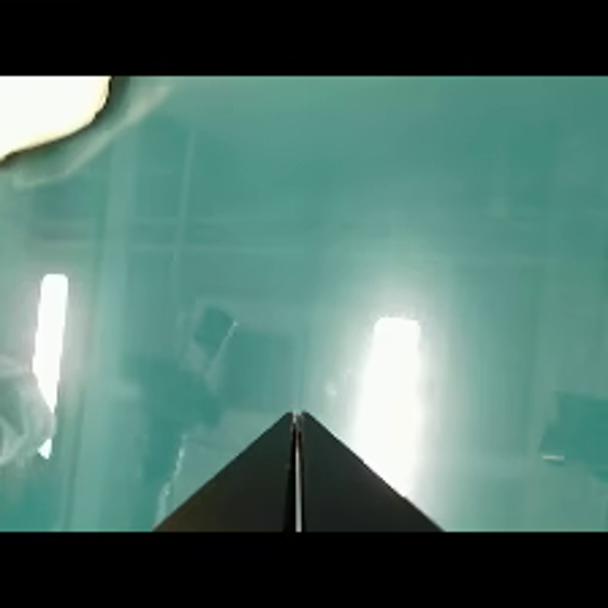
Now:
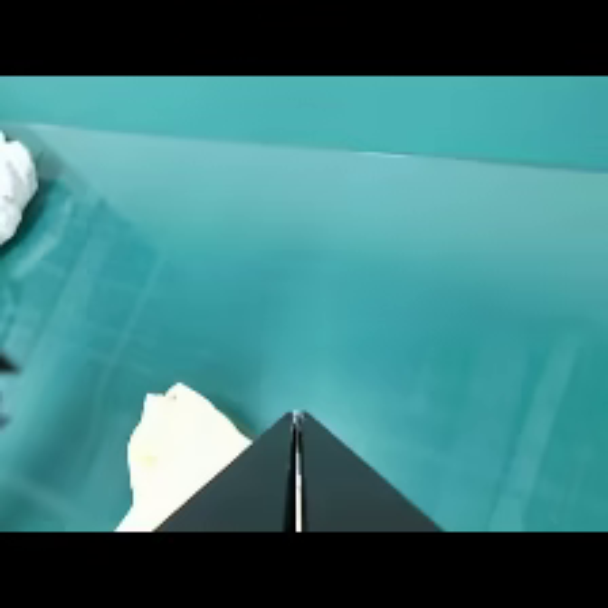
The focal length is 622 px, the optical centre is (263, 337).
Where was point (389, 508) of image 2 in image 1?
on the gripper
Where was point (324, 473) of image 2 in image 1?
on the gripper
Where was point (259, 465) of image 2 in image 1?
on the gripper
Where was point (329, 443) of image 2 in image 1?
on the gripper
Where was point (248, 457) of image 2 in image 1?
on the gripper
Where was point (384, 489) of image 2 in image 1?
on the gripper
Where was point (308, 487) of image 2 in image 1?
on the gripper
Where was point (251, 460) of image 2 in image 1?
on the gripper
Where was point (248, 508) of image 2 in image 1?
on the gripper
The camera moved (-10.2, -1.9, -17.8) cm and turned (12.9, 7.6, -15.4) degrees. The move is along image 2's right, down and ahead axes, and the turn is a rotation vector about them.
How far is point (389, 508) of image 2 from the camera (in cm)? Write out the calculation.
In image 1: it moves with the camera, so can't triangulate
Estimated depth ~ 11.1 cm
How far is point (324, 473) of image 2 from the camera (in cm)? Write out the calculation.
In image 1: it moves with the camera, so can't triangulate
Estimated depth ~ 12.8 cm
